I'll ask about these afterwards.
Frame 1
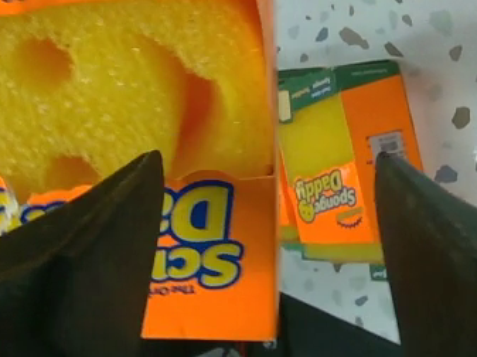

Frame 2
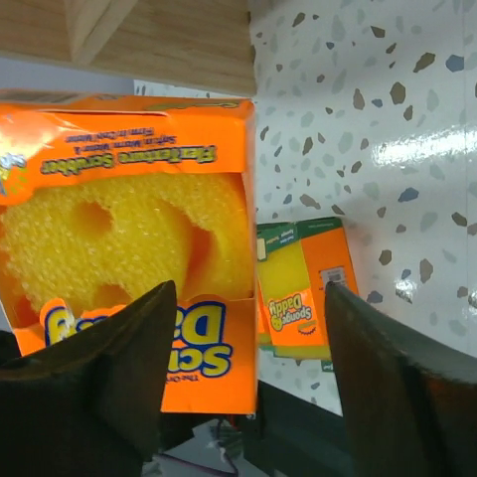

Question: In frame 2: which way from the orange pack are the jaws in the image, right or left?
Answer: right

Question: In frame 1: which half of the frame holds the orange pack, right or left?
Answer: left

